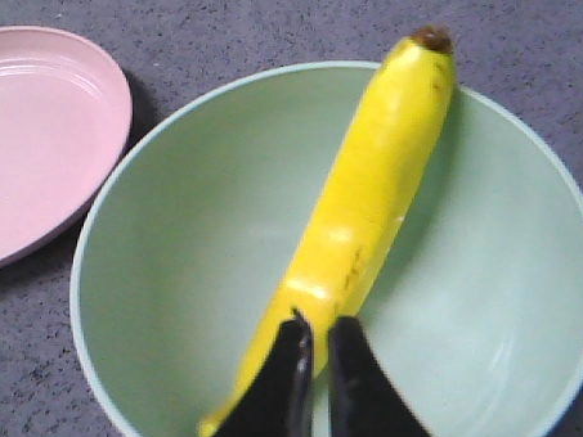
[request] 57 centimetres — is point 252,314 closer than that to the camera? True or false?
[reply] true
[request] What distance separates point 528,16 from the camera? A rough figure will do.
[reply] Somewhere near 44 centimetres.
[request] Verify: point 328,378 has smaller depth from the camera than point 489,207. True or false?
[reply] true
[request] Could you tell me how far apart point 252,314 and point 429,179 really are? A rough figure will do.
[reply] Around 11 centimetres.
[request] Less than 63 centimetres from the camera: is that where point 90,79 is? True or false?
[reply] true
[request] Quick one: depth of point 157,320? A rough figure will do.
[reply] I'd estimate 28 centimetres.
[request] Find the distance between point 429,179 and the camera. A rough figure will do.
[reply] It's about 30 centimetres away.
